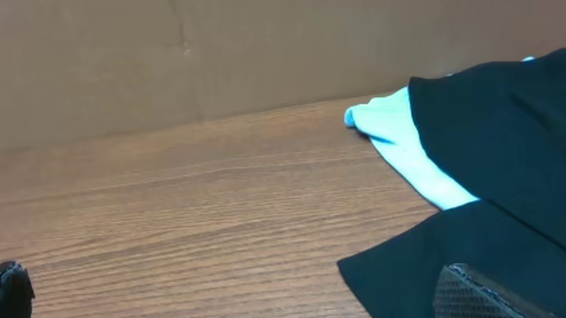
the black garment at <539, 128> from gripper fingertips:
409 mm
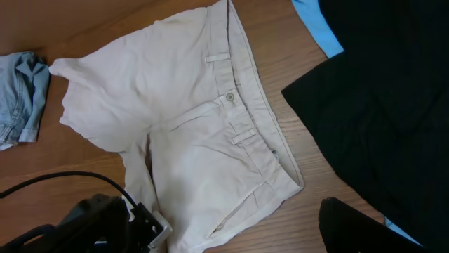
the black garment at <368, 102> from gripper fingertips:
379 mm
